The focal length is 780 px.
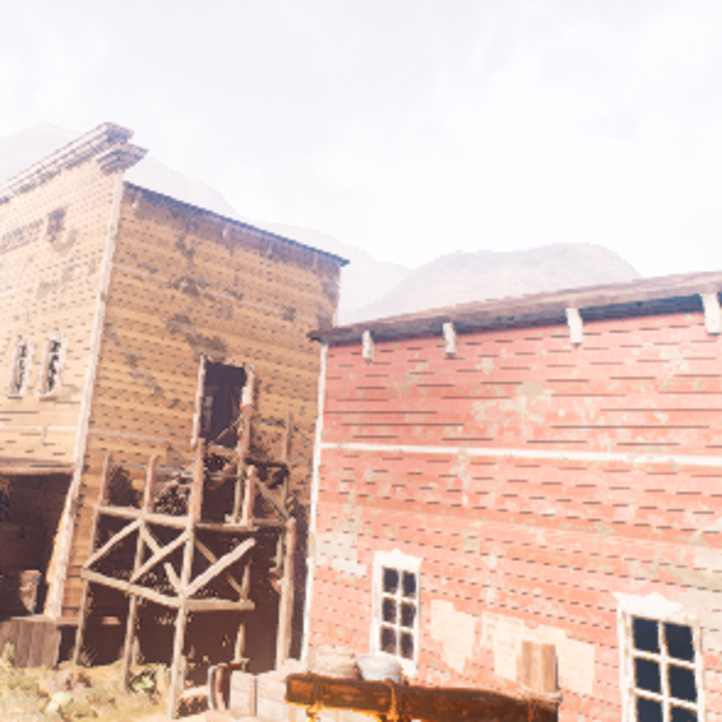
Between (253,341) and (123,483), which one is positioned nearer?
(123,483)

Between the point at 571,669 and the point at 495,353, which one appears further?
the point at 495,353

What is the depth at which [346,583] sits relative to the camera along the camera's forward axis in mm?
14317

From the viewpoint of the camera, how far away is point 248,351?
21514 mm

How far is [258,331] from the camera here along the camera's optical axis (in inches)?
858

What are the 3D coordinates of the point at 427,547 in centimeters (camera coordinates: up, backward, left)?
(-282, -1337, -87)

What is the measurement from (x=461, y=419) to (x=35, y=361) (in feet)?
40.2

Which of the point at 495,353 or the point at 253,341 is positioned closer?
the point at 495,353

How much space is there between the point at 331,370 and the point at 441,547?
385 cm

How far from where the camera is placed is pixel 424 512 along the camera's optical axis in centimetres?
1349

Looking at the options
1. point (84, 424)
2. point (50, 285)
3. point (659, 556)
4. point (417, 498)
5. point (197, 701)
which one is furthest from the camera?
point (50, 285)

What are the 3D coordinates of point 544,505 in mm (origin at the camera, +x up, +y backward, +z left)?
(-1907, -12161, -2397)

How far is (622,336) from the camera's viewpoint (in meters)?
11.7

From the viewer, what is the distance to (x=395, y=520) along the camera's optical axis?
13.8m

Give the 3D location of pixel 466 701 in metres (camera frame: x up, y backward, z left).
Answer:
(-1.98, -5.26, -0.55)

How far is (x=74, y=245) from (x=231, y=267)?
170 inches

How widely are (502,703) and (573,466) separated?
695cm

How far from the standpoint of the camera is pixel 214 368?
27.7 m

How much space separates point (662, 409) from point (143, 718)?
400 inches

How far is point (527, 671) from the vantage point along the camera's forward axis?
5485 mm

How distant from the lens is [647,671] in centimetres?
1993

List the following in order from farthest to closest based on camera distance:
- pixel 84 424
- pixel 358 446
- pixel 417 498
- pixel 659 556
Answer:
pixel 84 424, pixel 358 446, pixel 417 498, pixel 659 556

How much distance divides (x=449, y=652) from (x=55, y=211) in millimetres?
15347
